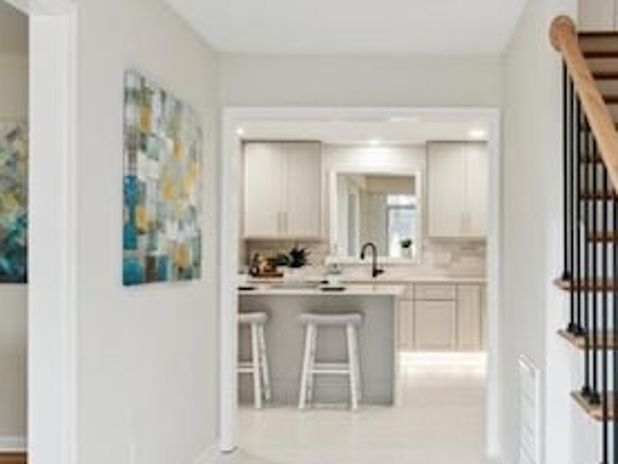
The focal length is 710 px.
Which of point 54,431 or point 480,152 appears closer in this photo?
point 54,431

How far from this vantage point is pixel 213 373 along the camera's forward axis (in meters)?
4.26

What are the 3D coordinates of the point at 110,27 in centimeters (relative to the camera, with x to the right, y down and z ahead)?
(-74, -78, 291)

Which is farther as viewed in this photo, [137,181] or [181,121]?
[181,121]

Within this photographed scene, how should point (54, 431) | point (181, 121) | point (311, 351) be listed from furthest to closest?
point (311, 351) > point (181, 121) > point (54, 431)

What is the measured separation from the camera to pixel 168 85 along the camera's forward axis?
358cm

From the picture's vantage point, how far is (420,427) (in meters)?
4.80

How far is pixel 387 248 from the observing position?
841 cm

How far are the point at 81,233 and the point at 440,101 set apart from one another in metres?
2.37

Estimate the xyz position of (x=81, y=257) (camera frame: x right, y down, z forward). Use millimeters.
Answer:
(-776, 94, 2618)

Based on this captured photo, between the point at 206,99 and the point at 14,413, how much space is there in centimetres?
227

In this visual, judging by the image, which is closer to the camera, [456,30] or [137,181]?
[137,181]

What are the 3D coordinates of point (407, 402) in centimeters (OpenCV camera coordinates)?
(79, 136, 557)

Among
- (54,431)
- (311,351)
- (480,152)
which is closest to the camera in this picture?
(54,431)

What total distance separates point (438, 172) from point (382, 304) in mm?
2864

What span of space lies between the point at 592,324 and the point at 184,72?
8.24 ft

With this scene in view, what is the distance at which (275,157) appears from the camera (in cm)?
830

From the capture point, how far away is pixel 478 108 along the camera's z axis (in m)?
4.17

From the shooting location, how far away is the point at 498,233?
4.09 metres

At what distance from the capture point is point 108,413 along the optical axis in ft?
9.31

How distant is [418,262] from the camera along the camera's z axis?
823 centimetres

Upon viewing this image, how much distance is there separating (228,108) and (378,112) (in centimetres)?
90

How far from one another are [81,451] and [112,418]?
0.28 m
